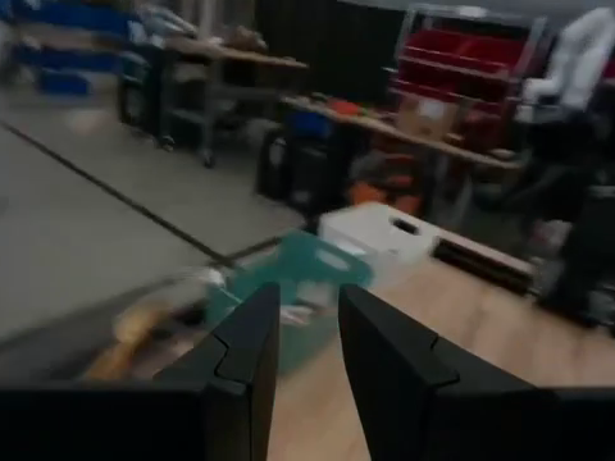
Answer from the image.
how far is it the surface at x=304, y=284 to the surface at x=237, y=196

Roughly 276.4 cm

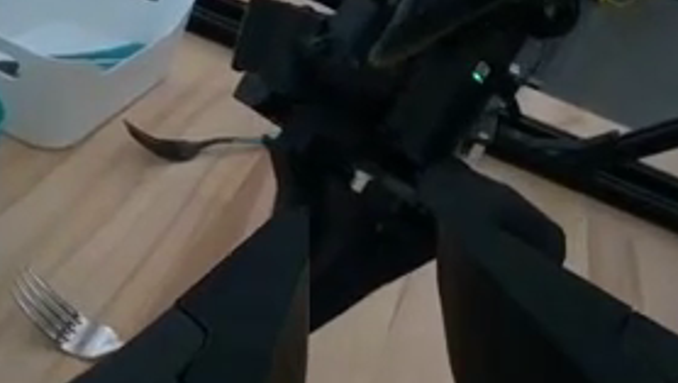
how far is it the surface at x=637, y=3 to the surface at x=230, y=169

Roughly 413.4 cm

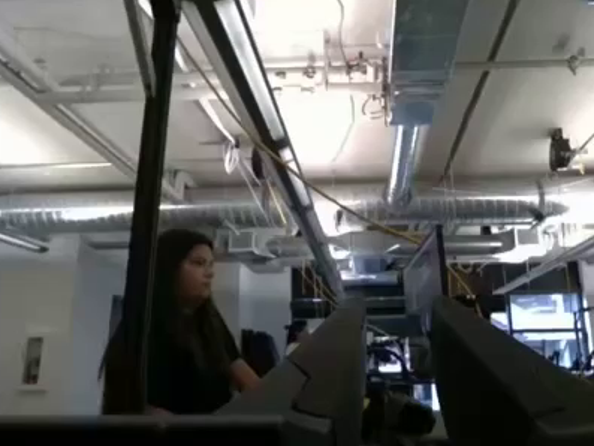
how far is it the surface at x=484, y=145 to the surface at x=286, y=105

Roughly 161.6 cm

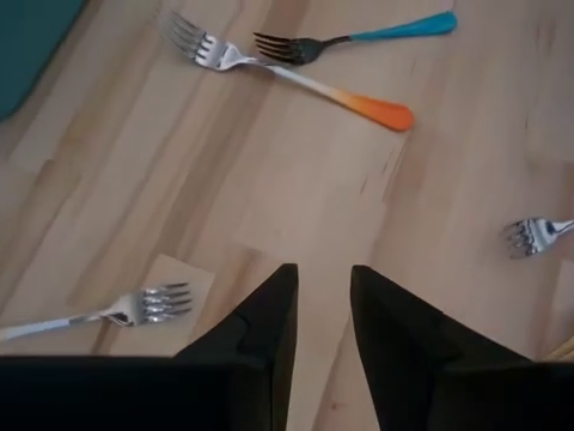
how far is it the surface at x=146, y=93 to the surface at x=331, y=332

Roughly 21.4 cm

